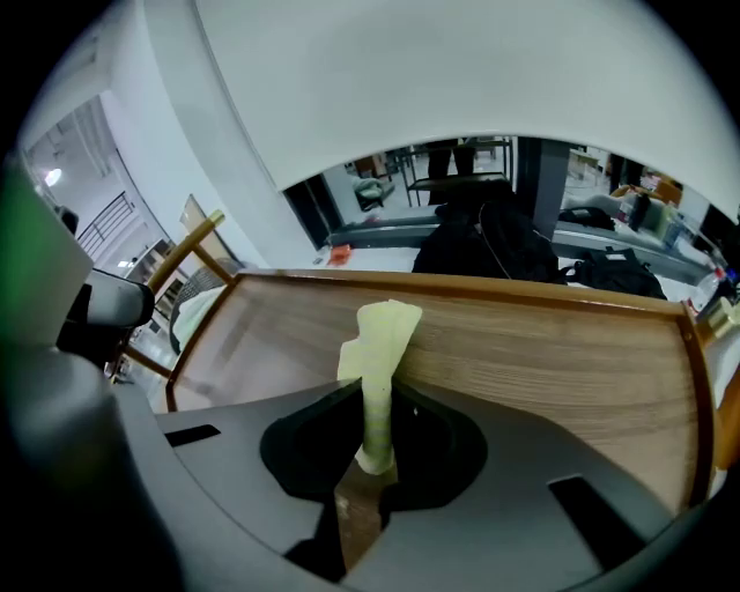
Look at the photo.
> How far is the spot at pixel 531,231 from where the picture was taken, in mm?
About 349 mm.
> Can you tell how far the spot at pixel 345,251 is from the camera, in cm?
About 78 cm.
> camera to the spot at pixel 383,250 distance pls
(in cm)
About 72 cm.
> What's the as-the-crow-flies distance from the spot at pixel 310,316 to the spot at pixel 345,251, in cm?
About 65 cm.
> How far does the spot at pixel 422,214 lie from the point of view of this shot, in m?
About 0.83 m.
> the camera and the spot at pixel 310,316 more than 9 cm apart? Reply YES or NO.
YES.
